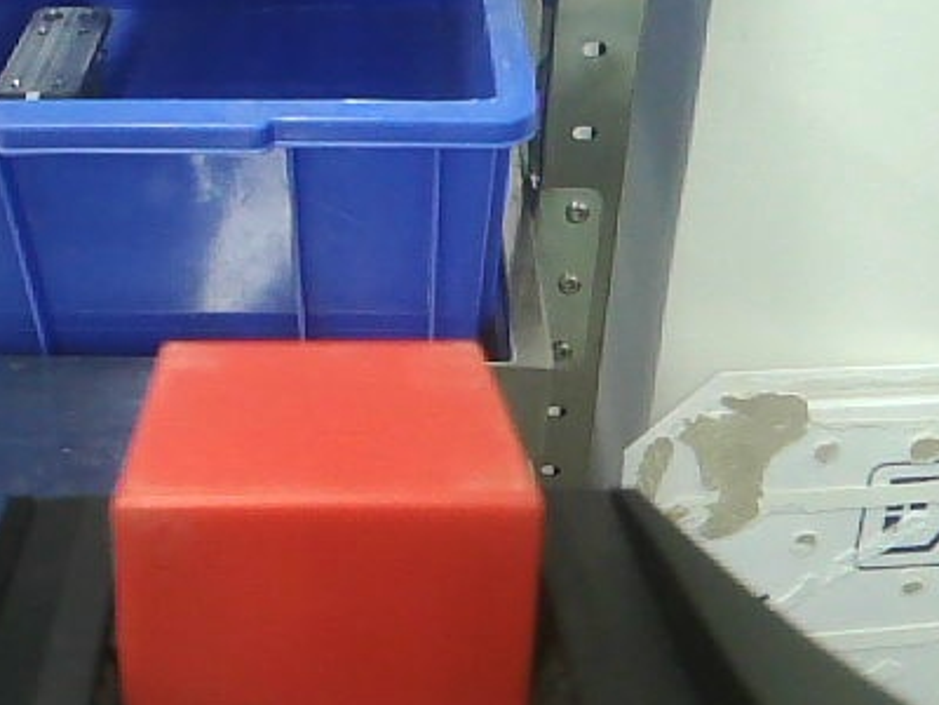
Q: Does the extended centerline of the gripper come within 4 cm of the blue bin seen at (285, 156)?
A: nope
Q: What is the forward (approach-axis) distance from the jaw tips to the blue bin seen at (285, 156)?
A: 14.9 in
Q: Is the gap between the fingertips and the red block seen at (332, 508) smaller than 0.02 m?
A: nope
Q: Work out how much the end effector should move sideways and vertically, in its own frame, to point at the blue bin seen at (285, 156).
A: left: 0.4 in, down: 2.6 in
